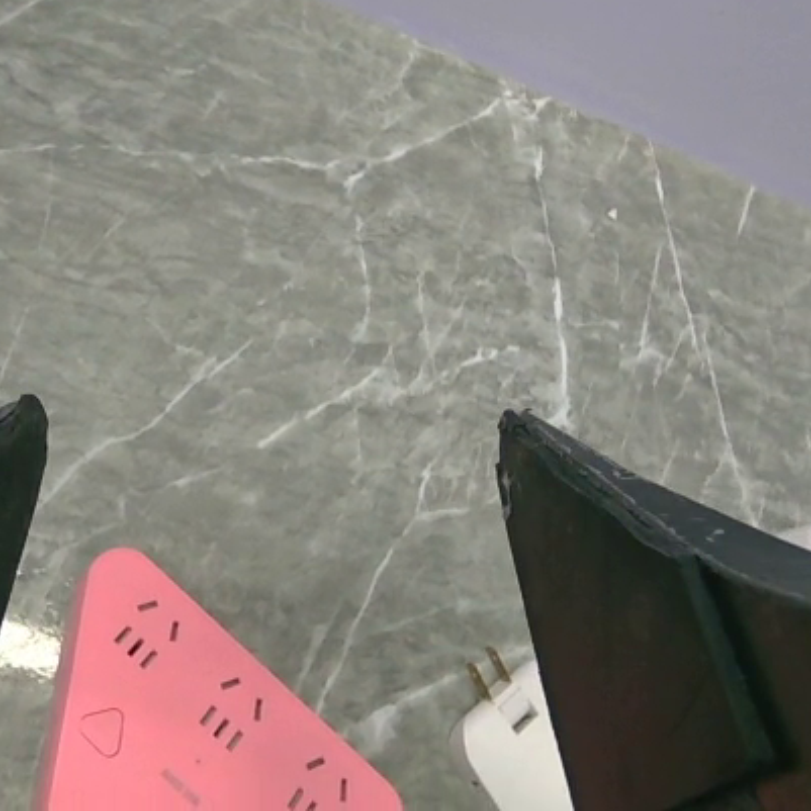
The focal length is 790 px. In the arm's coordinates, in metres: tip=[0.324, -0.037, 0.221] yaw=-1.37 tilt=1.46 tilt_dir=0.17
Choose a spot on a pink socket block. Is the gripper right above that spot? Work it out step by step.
Pink socket block: at (170, 718)
Where the gripper would land: (133, 621)
Offset right in the image: about 0.017 m
Offset up in the image: about -0.032 m
Image right, in the arm's axes = (cos(yaw), sin(yaw)) = (cos(-1.37), sin(-1.37)) = (0.199, -0.980)
Image up, in the arm's axes = (-sin(yaw), cos(yaw)) = (0.980, 0.199)
Move = offset right * image right + offset up * image up = 0.017 * (0.199, -0.980) + (-0.032) * (0.980, 0.199) = (-0.028, -0.023) m
Target = tip + move = (0.324, -0.037) + (-0.028, -0.023) = (0.296, -0.060) m
Distance to move = sqrt((-0.028)^2 + (-0.023)^2) = 0.036 m
Lined up (within 0.02 m)? 0.036 >= 0.02, so no
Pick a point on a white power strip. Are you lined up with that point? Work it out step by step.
White power strip: at (502, 741)
Where the gripper would land: (133, 621)
Offset right in the image: about 0.158 m
Offset up in the image: about -0.032 m
Image right, in the arm's axes = (cos(yaw), sin(yaw)) = (cos(-1.37), sin(-1.37)) = (0.199, -0.980)
Image up, in the arm's axes = (-sin(yaw), cos(yaw)) = (0.980, 0.199)
Move = offset right * image right + offset up * image up = 0.158 * (0.199, -0.980) + (-0.032) * (0.980, 0.199) = (0.000, -0.161) m
Target = tip + move = (0.324, -0.037) + (0.000, -0.161) = (0.324, -0.198) m
Distance to move = sqrt(0.000^2 + (-0.161)^2) = 0.161 m
Lined up (within 0.02 m)? 0.161 >= 0.02, so no
